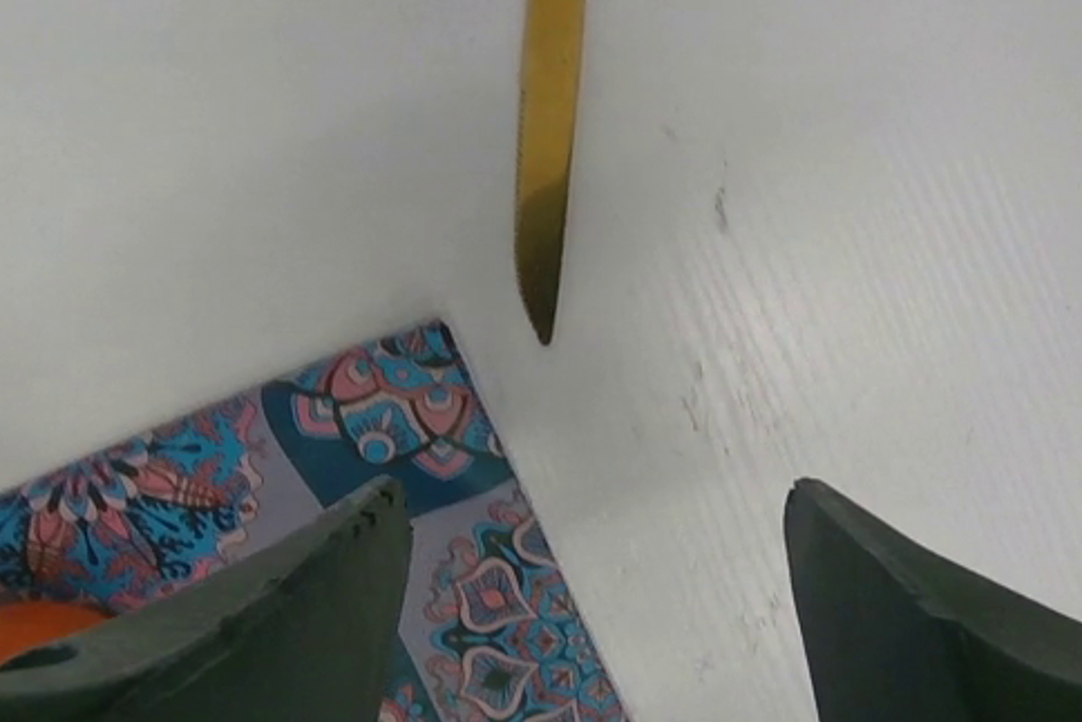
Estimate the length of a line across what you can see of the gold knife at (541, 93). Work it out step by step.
True size ≈ 1.6 cm
Endpoints: (520, 91), (577, 97)
Size in the image = √((577 − 520)² + (97 − 91)²) = 57 px
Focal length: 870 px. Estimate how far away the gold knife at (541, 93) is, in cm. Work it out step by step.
Depth = focal length × true size ÷ size in the image = 870 × 1.6 ÷ 57 = 24.4 cm
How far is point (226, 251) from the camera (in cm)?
24.6
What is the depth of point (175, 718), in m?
0.068
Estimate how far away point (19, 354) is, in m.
0.250
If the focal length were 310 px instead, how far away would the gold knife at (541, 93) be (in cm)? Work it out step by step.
Depth = focal length × true size ÷ size in the image = 310 × 1.6 ÷ 57 = 8.7 cm
